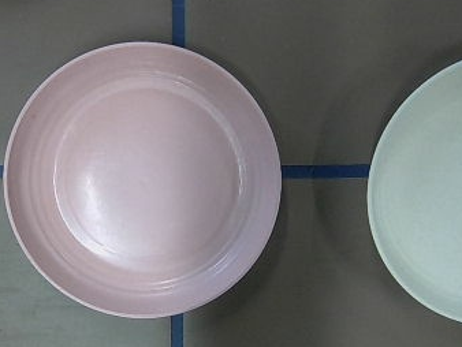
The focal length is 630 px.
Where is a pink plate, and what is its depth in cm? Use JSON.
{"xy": [142, 174], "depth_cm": 48.2}
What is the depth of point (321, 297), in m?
0.50
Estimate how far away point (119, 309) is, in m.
0.48
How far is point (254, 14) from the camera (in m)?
0.47
